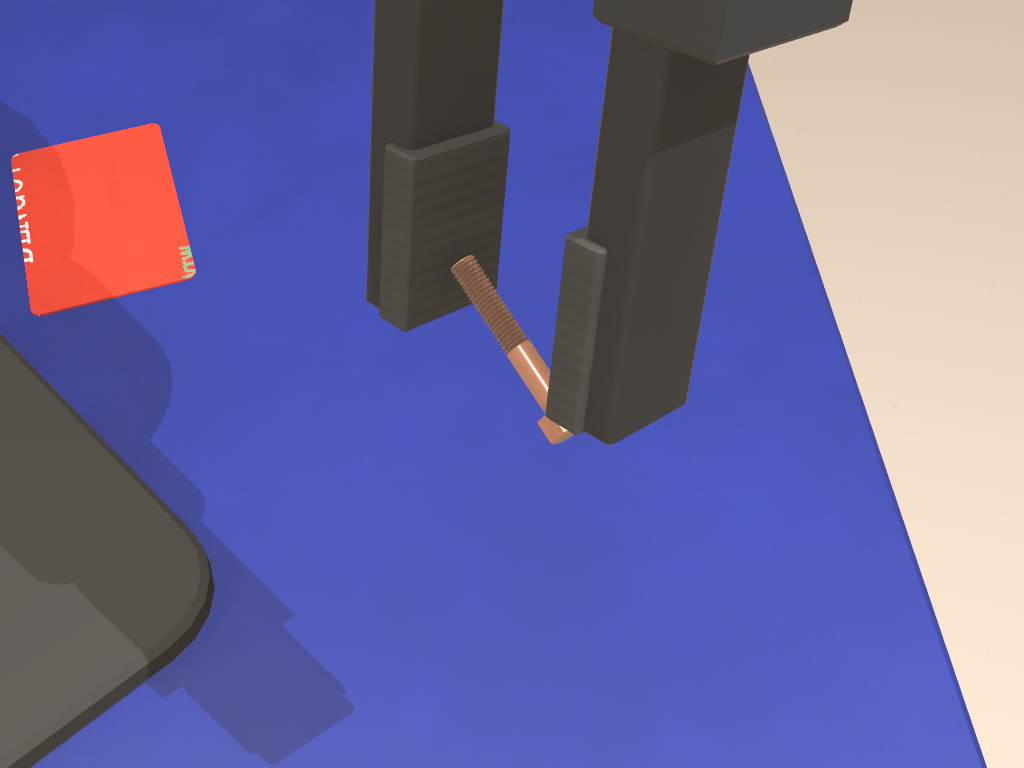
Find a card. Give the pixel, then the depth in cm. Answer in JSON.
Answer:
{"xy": [99, 219], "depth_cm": 46.8}

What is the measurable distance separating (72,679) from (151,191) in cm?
19.7

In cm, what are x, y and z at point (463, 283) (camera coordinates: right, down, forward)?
(-0.8, -1.8, 23.7)

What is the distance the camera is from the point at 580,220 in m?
0.460

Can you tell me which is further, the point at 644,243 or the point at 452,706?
the point at 452,706

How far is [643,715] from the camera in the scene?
13.39 inches

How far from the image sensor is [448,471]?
39.2 cm

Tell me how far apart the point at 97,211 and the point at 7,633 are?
0.568 feet

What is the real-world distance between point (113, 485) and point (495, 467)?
0.354 ft

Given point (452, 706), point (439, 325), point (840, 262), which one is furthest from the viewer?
point (840, 262)

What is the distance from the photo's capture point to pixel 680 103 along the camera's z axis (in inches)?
7.32

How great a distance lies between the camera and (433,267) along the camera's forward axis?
0.236 meters

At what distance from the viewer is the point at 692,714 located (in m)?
0.340

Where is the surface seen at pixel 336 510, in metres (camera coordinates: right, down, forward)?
(-0.050, 0.036, 0.385)

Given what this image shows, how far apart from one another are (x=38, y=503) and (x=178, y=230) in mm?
122

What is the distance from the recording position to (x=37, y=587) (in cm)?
36.0

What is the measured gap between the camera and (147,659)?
0.346 m

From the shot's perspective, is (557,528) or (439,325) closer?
(557,528)
